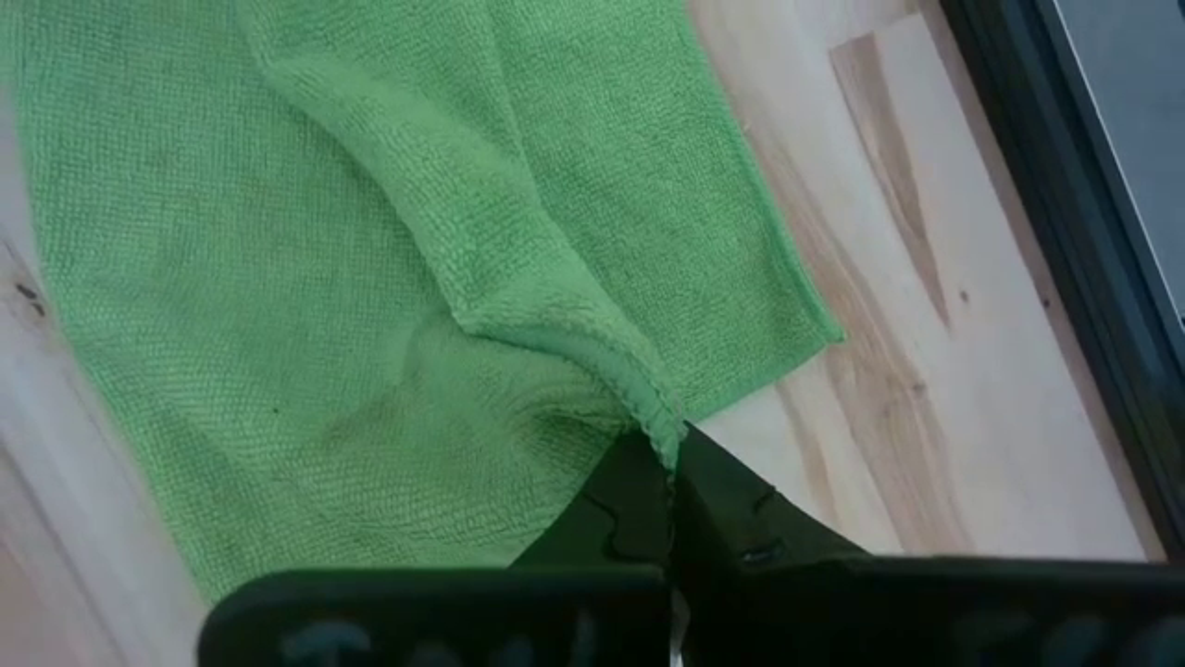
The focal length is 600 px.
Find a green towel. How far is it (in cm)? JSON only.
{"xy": [245, 130], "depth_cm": 16.8}
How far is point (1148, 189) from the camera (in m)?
0.201
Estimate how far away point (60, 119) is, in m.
0.158
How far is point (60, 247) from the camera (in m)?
0.158
